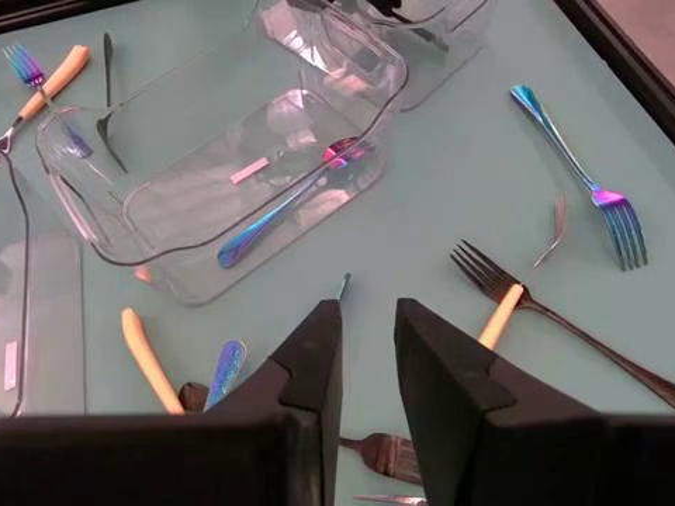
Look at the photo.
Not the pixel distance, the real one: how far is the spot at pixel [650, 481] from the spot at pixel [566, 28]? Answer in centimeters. roughly 57.9 cm
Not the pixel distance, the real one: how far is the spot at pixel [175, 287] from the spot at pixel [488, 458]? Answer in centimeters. roughly 36.6 cm
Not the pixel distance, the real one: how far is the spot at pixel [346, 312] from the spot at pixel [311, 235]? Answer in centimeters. roughly 7.8 cm
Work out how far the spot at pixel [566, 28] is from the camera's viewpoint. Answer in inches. Roughly 19.8 in.
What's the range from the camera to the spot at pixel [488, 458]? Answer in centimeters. 6.0 cm from the camera.
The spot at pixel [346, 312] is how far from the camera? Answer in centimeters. 37.0 cm from the camera.
